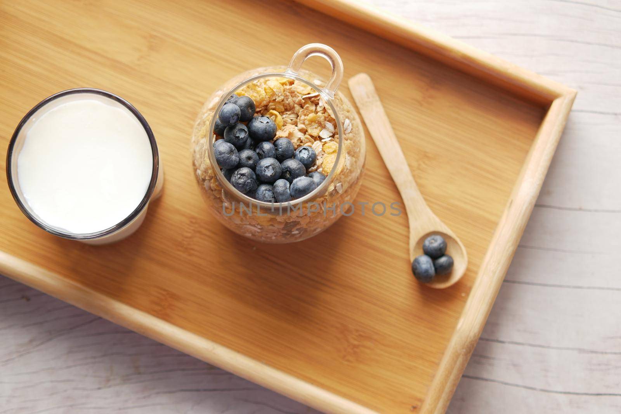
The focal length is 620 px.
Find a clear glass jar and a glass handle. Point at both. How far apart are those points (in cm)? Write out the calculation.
Clear glass jar: at (295, 123), depth ≈ 31.1 cm
Glass handle: at (325, 55), depth ≈ 31.7 cm
Difference across the image ≈ 3.9 cm
Depth difference = 31.7 - 31.1 = 0.6 cm
Straight-line distance = √(difference across the image² + depth difference²) = √(3.9² + 0.6²) = 3.9 cm
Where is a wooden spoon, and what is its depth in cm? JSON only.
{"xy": [406, 183], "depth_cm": 38.3}
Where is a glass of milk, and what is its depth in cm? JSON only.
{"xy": [84, 166], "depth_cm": 33.8}
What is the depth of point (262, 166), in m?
0.294
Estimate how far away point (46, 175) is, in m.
0.341
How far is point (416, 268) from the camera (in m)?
0.375
